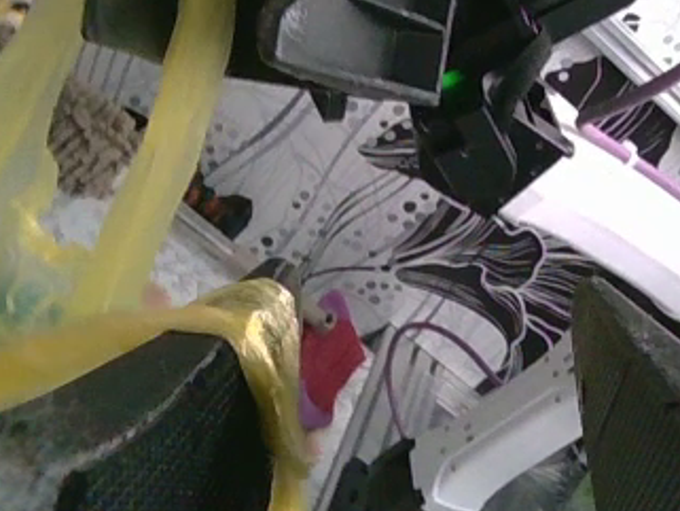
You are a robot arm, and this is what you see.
Distance of pixel [359, 429] from the lens? Reply in plain English.

Pixel [359, 429] has a depth from the camera of 35.3 in.

which one is more distant pixel [198, 223] or pixel [596, 37]
Reply in plain English.

Between pixel [198, 223] and pixel [596, 37], the one lying at greater depth is pixel [198, 223].

How far back from the lens is pixel [278, 179]? Reply in plain English.

In camera coordinates, pixel [278, 179] has a depth of 38.7 in.

